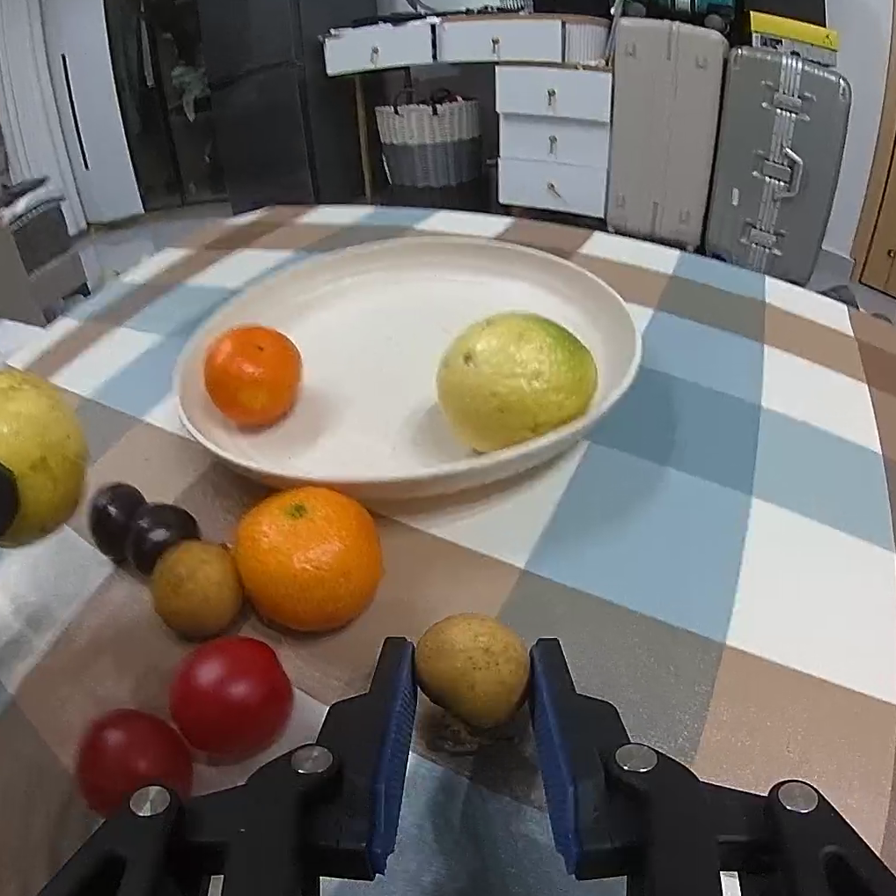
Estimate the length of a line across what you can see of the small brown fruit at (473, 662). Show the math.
Real span ≈ 2.5 cm
Edge pixels: (473, 613), (473, 727)
Span in the image = 727 - 613 = 114 px
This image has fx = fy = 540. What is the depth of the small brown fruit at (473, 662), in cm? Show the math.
Depth = focal length × real span / span in the image = 540 × 2.5 / 114 = 11.8 cm
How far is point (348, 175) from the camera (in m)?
1.690
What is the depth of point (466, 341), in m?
0.167
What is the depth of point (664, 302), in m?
0.271
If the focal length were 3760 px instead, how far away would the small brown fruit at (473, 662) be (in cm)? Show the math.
Depth = focal length × real span / span in the image = 3760 × 2.5 / 114 = 82.5 cm
